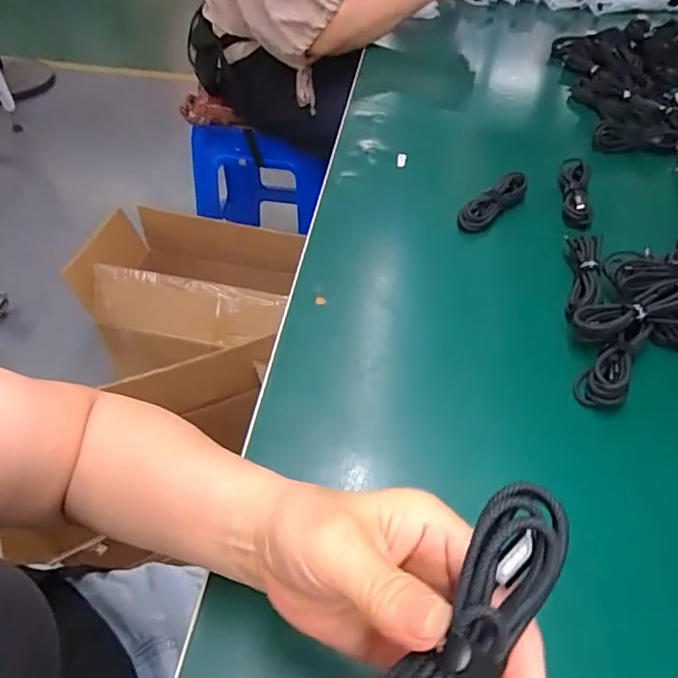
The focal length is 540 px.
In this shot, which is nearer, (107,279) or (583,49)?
(583,49)

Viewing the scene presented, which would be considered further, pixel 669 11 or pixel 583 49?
pixel 669 11

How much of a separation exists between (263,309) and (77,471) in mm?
715

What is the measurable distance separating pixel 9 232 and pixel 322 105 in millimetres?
1628

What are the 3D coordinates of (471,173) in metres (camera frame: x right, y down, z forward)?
(0.160, -0.199, 0.641)

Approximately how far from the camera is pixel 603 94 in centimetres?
78.7

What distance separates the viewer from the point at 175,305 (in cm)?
104.6

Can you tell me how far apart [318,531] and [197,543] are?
0.102 meters

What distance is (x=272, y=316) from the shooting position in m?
1.027

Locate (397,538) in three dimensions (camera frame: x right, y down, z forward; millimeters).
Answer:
(23, 78, 210)

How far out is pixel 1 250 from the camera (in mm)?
2059

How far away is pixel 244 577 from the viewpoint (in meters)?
0.266

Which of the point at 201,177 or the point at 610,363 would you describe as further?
the point at 201,177

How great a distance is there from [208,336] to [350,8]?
62.3 cm

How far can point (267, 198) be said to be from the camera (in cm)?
168.9

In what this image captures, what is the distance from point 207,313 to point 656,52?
0.900 metres

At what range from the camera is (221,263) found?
122.0 cm

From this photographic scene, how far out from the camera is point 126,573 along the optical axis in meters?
0.519

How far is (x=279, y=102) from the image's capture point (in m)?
1.026

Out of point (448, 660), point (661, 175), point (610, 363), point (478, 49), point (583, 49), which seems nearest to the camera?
point (448, 660)

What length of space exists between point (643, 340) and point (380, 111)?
1.548ft

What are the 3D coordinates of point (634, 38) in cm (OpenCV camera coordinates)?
(48.9, -49.7, 87.2)

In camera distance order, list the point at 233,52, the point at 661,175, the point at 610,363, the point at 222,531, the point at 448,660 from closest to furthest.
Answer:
the point at 448,660
the point at 222,531
the point at 610,363
the point at 661,175
the point at 233,52
